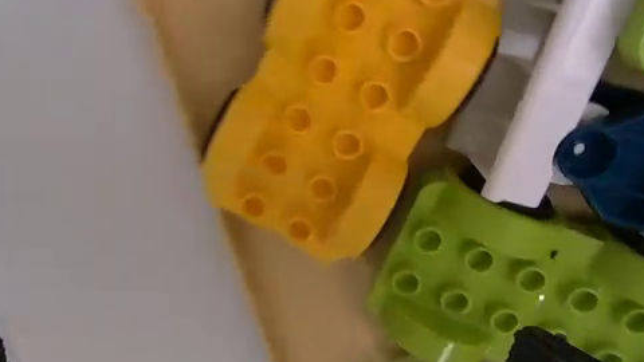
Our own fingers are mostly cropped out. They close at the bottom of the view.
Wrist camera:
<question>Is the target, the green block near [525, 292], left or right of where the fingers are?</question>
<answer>right</answer>
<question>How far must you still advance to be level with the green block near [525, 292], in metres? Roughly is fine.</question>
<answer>0.05 metres</answer>
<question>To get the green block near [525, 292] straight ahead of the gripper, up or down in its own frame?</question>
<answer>down</answer>
